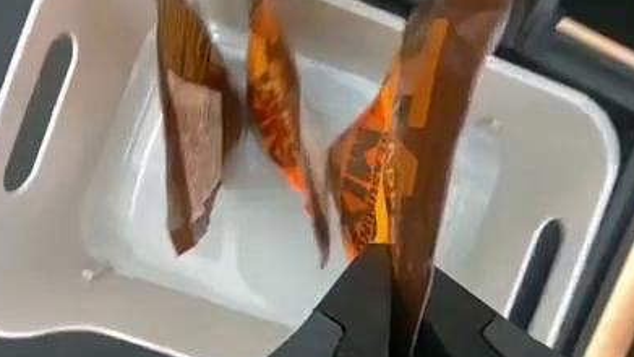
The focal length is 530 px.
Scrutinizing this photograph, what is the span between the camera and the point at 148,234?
0.248m

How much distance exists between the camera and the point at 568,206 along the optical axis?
18.7 centimetres

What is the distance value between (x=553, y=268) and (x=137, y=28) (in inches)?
7.55

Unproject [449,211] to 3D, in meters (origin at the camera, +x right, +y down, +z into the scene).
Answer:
(0.065, 0.016, 0.253)

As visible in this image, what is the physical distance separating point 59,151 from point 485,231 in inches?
7.33

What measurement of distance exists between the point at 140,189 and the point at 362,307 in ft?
0.637

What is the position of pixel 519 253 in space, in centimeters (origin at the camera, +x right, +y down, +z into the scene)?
(8.3, 3.1, 21.1)

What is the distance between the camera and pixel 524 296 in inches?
8.20

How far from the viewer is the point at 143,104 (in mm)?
244

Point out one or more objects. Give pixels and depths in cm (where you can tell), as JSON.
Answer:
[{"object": "white bin", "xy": [15, 231], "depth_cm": 18.4}, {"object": "orange sachet", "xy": [409, 138]}]

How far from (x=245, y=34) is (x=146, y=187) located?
84 millimetres

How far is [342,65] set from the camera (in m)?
0.241

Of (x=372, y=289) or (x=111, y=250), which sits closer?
(x=372, y=289)

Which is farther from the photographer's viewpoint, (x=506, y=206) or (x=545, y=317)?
(x=506, y=206)

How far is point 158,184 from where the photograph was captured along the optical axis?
24.8 cm

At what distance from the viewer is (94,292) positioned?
219 millimetres

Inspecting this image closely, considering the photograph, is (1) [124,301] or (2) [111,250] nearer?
(1) [124,301]

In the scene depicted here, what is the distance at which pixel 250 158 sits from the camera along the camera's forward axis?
0.247 metres
